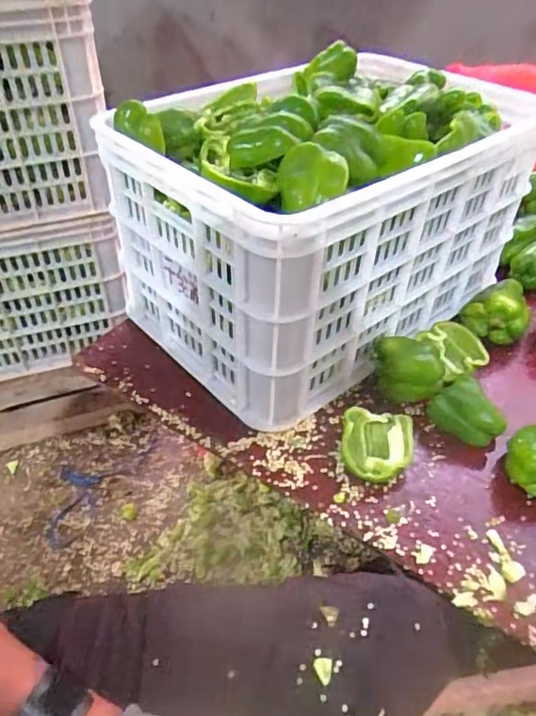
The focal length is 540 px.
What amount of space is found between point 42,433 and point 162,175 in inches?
26.92

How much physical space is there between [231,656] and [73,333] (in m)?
0.652

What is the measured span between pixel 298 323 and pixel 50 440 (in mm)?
714

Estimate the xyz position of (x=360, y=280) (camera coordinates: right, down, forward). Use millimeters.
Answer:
(100, -85, 588)

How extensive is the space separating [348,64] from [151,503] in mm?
787

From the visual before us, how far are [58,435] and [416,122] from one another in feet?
2.782

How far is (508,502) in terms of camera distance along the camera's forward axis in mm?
602

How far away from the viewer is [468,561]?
546 mm

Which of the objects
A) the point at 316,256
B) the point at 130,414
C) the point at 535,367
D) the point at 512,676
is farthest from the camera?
the point at 130,414

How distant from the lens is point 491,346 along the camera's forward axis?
77.6cm

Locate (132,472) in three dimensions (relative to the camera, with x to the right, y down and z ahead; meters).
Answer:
(-0.256, 0.215, 1.026)

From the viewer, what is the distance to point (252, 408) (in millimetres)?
660

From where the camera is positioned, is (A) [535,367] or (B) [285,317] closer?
(B) [285,317]

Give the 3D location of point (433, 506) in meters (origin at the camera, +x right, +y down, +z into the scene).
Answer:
(0.175, 0.157, 0.586)

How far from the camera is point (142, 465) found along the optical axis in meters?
1.038

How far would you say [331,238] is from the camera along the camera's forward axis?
19.54 inches

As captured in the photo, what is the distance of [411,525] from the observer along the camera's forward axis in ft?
1.867

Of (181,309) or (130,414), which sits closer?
(181,309)

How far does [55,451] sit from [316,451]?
0.627 meters

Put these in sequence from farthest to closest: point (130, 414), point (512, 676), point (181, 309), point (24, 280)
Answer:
point (130, 414), point (24, 280), point (181, 309), point (512, 676)

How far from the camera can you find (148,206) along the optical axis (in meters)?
0.627

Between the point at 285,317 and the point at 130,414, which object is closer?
the point at 285,317

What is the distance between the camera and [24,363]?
0.959 meters
